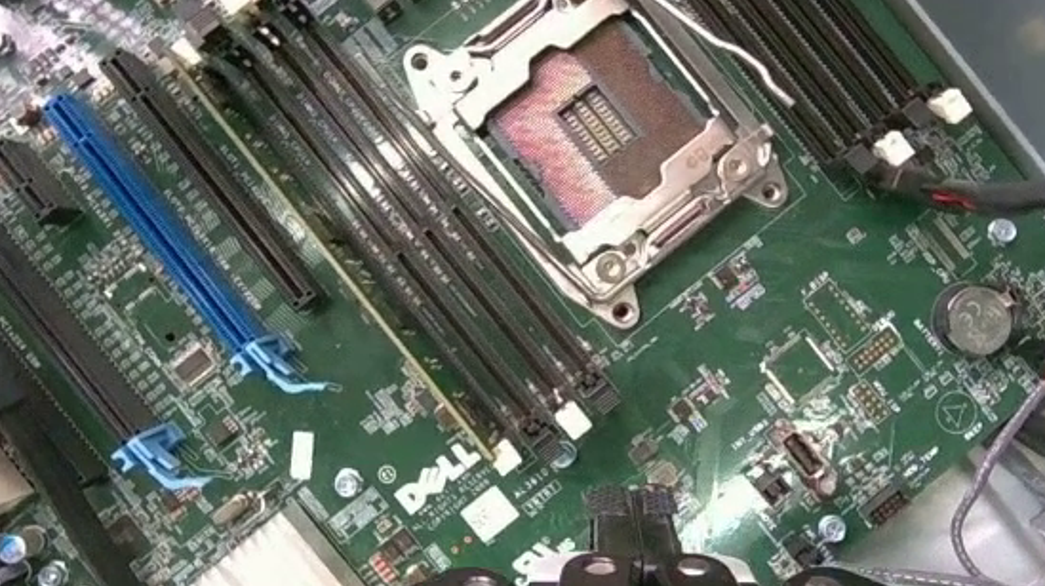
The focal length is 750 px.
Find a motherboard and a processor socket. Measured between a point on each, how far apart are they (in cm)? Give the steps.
Motherboard: at (431, 206), depth ≈ 21.8 cm
Processor socket: at (587, 111), depth ≈ 21.9 cm
Gap in the image plane ≈ 5.3 cm
Depth gap = 21.9 - 21.8 = 0.1 cm
Distance = sqrt(gap in the image plane^2 + depth gap^2) = sqrt(5.3^2 + 0.1^2) = 5.3 cm
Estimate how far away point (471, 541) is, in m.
0.217
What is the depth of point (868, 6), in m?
0.223
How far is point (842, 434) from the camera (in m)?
0.220
